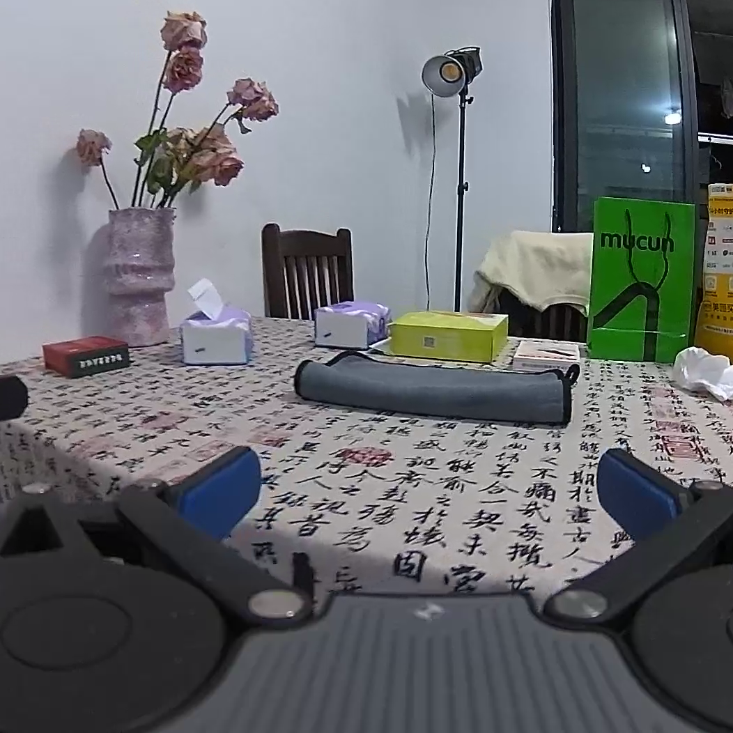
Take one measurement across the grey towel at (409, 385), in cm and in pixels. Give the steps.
Physical size ≈ 28.3 cm
Edges: (294, 378), (570, 396)
Apparent size = √((570 − 294)² + (396 − 378)²) = 277 px
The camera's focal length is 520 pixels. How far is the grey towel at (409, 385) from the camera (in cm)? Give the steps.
Distance = focal length × physical size ÷ apparent size = 520 × 28.3 ÷ 277 = 53.1 cm
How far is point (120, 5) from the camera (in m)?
0.71
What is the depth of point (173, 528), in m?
0.07
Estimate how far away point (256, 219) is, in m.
1.23
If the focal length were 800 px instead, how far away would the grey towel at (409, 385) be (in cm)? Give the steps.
Distance = focal length × physical size ÷ apparent size = 800 × 28.3 ÷ 277 = 81.7 cm
